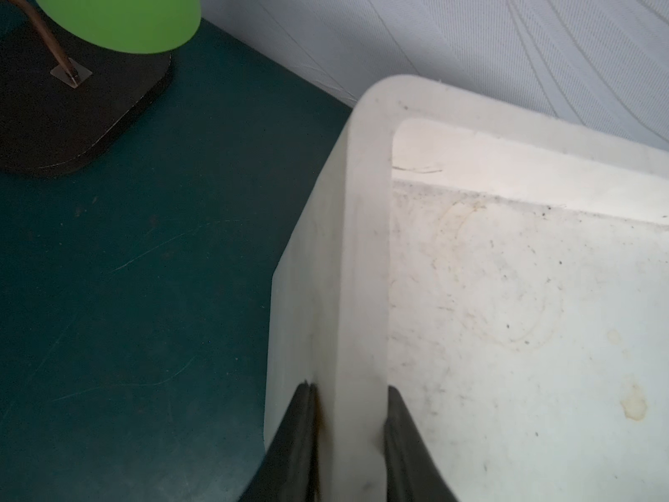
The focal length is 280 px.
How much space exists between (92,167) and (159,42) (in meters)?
0.202

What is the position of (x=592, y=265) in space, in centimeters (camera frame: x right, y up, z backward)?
(13.2, -0.7, -13.6)

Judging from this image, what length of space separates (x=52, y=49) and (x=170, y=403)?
0.328 meters

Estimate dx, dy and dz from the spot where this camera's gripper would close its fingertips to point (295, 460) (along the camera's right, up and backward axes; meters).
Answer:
(-0.014, 0.002, 0.029)

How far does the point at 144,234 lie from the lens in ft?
1.002

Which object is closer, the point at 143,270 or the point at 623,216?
the point at 623,216

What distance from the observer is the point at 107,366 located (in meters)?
0.272

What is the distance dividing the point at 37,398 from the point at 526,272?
38.0 centimetres

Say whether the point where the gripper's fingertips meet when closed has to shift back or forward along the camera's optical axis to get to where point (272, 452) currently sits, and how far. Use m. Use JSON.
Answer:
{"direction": "back", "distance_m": 0.026}

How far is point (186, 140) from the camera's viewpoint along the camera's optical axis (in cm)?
34.1

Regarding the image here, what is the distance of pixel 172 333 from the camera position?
0.963 ft

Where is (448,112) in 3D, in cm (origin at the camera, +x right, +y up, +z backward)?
(3.8, 4.3, -9.0)

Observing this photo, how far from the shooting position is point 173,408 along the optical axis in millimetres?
280

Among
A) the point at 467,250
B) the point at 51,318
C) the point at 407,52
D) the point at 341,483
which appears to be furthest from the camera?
the point at 407,52

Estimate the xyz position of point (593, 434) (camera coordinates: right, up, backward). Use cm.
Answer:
(11.5, -7.6, -11.9)

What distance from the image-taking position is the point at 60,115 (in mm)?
291

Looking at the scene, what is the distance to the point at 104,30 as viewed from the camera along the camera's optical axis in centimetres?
15.5

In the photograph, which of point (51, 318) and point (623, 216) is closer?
point (623, 216)

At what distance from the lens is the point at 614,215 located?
144 millimetres

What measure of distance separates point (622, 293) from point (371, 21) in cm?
35.4

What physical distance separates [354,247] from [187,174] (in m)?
0.321

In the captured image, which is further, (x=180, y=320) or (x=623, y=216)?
(x=180, y=320)

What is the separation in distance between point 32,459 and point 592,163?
0.420 meters

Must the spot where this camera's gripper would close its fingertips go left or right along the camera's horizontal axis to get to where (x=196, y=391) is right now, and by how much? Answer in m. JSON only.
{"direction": "left", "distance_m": 0.141}

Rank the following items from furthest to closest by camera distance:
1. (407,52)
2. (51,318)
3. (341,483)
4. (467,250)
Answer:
(407,52) > (51,318) > (467,250) > (341,483)

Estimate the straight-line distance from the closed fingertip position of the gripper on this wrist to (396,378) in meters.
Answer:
0.025

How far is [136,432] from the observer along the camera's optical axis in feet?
0.881
